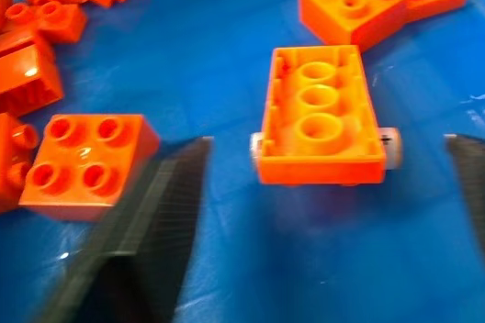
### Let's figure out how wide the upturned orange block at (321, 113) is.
3.2cm

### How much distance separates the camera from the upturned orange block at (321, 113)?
10.7cm

